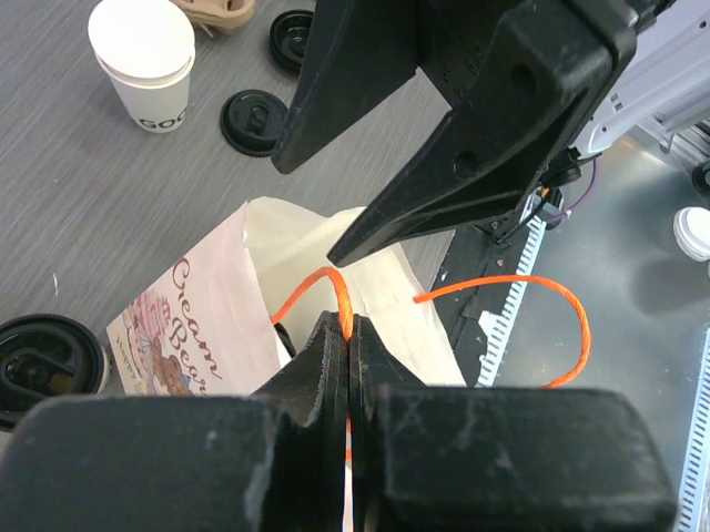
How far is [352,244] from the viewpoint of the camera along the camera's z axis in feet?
0.57

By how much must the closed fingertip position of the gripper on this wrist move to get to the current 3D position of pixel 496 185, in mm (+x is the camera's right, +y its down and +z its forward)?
(55, -49, 12)

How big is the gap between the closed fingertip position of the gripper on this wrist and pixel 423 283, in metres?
0.43

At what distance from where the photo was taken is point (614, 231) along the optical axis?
27.20 inches

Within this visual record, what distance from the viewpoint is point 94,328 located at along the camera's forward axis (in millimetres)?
444

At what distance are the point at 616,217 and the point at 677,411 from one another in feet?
1.01

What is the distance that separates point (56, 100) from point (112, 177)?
0.11 metres

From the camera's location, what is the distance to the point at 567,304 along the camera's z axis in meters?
0.63

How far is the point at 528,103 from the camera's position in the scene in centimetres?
10.0

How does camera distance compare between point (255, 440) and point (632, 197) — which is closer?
point (255, 440)

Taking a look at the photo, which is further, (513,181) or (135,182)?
(135,182)

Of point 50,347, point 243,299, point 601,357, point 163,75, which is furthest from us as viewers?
point 601,357

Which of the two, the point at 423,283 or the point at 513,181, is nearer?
the point at 513,181

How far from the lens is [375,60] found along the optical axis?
0.17 m

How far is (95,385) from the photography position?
0.34 metres

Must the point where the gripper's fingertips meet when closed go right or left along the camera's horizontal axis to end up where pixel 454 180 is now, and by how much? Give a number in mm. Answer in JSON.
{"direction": "right", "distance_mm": 33}

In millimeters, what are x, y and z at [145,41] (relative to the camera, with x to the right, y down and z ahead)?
(-192, -208, 395)

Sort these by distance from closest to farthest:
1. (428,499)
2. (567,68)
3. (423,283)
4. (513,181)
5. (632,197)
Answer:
(428,499)
(567,68)
(513,181)
(423,283)
(632,197)

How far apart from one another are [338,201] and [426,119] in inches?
7.59

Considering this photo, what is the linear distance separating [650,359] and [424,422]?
77.5cm

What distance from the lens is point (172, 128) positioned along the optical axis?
50.8cm

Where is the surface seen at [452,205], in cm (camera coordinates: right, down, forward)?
(3.6, -2.4, 16.5)

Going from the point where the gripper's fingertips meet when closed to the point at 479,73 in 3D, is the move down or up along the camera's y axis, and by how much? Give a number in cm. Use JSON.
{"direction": "up", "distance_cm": 6.7}

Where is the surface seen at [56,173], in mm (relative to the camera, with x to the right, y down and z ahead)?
(-323, -102, 464)

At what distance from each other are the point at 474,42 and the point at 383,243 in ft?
0.27

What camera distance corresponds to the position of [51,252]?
44.7 centimetres

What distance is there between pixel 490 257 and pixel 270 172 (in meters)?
0.32
